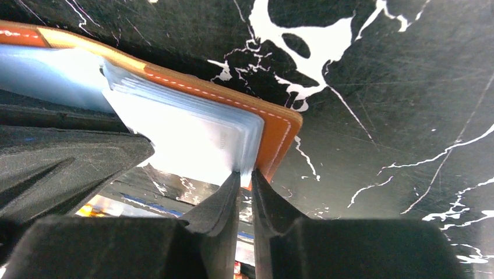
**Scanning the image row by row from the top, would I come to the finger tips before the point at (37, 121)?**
No.

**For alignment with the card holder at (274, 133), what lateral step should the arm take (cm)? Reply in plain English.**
Taken left-right from the claw, the card holder at (274, 133) is located 1.3 centimetres to the right.

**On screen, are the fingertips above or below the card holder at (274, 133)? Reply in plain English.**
In the frame, the fingertips are below the card holder at (274, 133).

